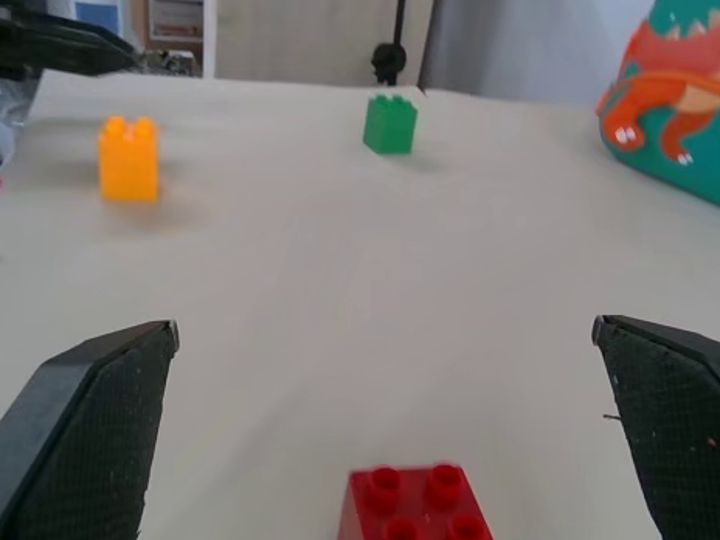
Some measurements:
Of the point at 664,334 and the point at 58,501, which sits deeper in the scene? The point at 664,334
